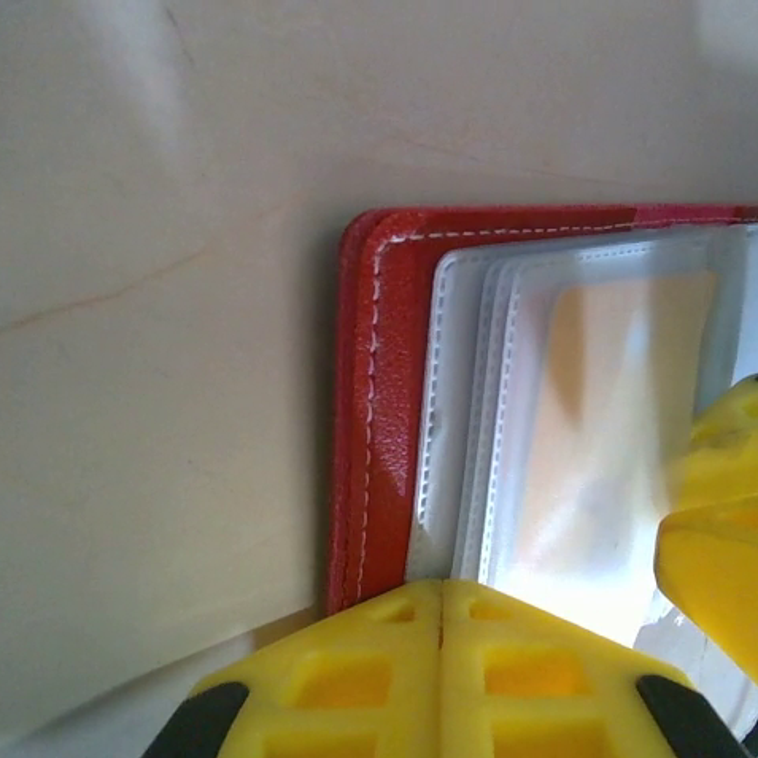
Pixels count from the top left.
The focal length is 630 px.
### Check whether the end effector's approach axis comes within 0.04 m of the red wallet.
No

